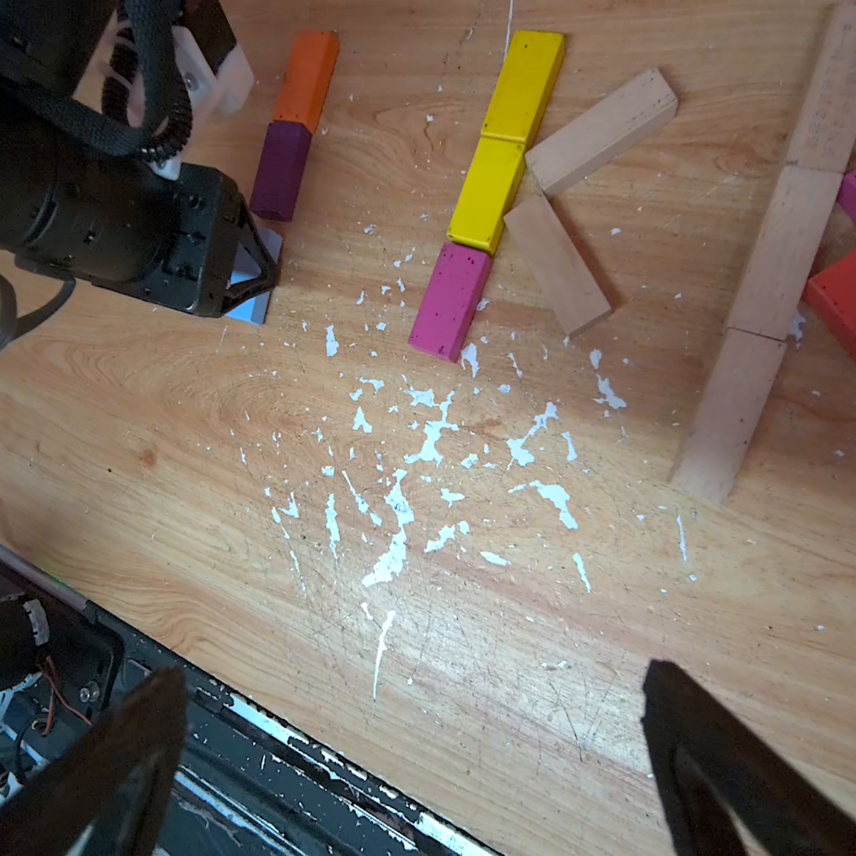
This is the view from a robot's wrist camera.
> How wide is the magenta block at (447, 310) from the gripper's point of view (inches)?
1.3 in
